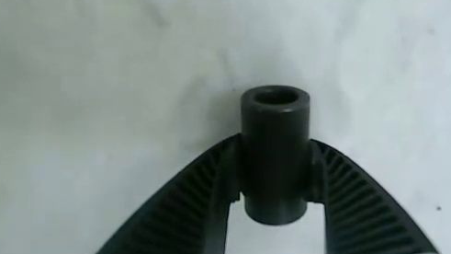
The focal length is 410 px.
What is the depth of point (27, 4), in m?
0.130
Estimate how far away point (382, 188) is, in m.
0.109
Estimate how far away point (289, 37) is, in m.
0.138
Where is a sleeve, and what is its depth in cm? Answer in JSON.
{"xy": [276, 117], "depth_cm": 11.7}
